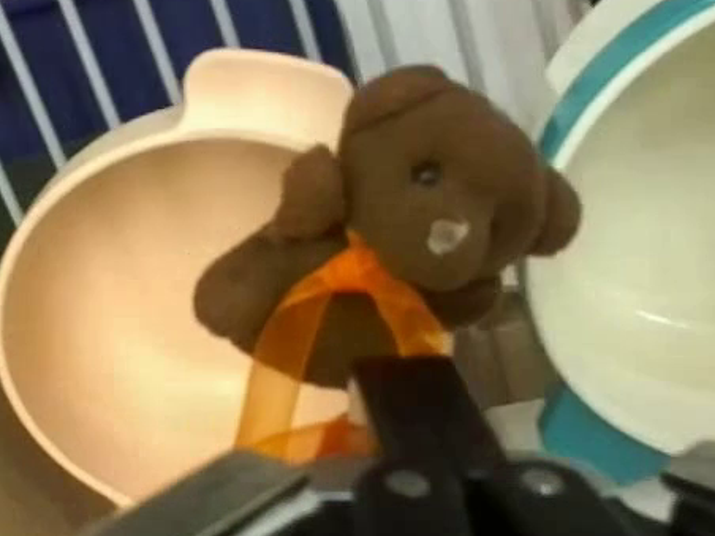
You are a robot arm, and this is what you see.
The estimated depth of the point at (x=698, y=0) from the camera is twenty-five centimetres.
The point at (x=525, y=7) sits seventy-three centimetres from the camera.
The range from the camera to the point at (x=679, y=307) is thirty-two centimetres.
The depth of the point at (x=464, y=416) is fifteen centimetres.
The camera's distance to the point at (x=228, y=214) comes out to thirty-one centimetres.
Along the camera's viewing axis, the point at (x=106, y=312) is thirty-two centimetres out.
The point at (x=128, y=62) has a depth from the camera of sixty-eight centimetres.
